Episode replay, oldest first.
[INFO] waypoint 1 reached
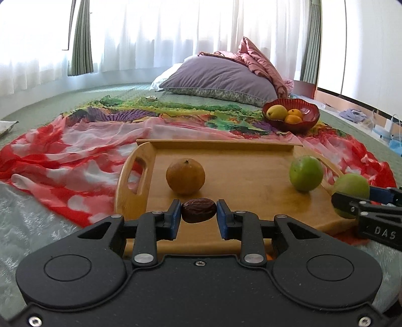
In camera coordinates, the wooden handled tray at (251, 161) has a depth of 352 mm.
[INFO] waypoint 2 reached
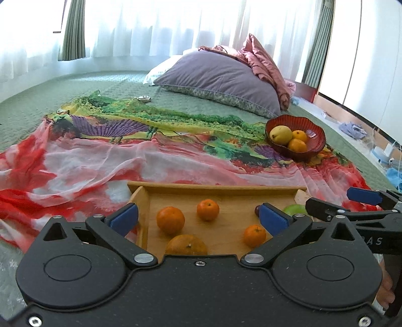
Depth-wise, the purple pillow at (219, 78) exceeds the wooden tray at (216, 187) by 535 mm.
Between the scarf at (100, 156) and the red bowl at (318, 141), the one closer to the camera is the scarf.
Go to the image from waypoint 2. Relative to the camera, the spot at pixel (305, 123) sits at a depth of 611 mm.
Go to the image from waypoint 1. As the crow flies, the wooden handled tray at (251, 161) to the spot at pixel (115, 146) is 282 mm.
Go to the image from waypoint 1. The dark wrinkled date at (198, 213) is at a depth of 135 mm.
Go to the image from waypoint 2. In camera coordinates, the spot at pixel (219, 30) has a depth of 1277 mm.
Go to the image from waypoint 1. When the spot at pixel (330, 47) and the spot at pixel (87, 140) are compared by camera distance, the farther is the spot at pixel (330, 47).
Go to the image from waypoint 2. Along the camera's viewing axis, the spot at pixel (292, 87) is 1270 mm out.
